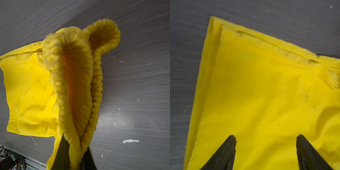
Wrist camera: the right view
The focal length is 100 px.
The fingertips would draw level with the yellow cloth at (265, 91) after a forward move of 4.3 inches.
